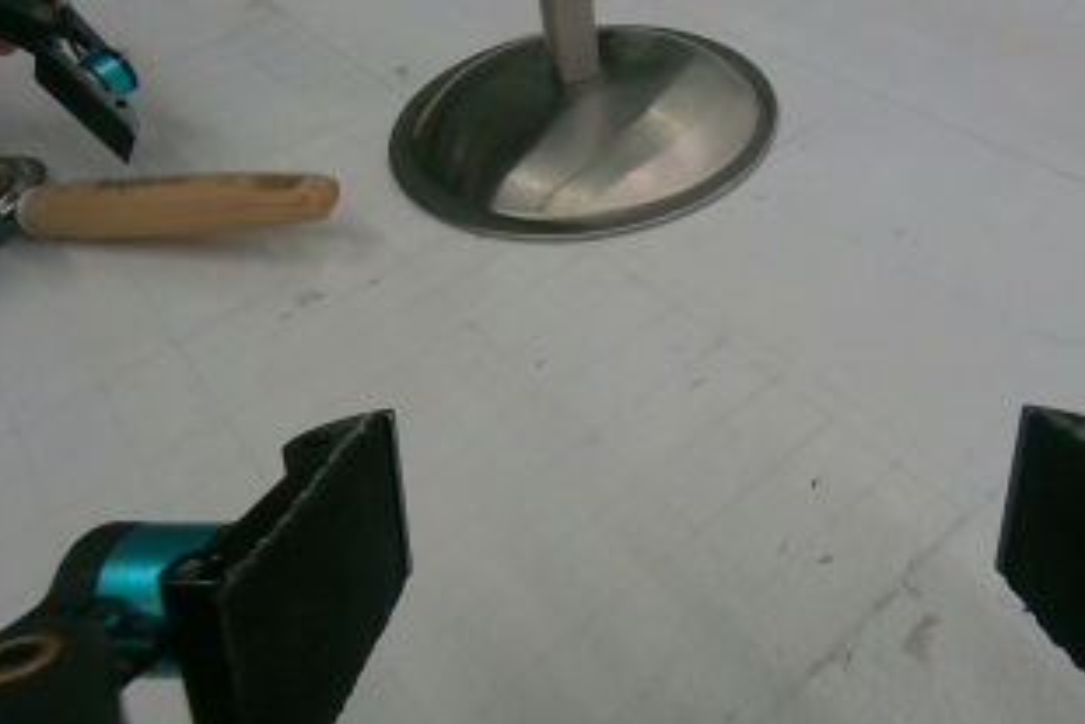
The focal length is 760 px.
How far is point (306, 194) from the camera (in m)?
0.238
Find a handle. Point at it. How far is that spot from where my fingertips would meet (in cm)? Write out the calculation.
Where the fingertips would meet: at (682, 463), depth: about 11.2 cm
Handle: at (176, 204), depth: about 24.4 cm
Ahead = object depth - fingertip depth = 24.4 - 11.2 = 13.2 cm
Right of the fingertips: about -15.3 cm
Down from the fingertips: about -7.6 cm
Straight-line distance = sqrt(ahead^2 + right^2 + down^2) = sqrt(13.2^2 + (-15.3)^2 + (-7.6)^2) = 21.6 cm
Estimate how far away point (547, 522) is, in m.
0.180
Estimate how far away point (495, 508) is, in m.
0.184
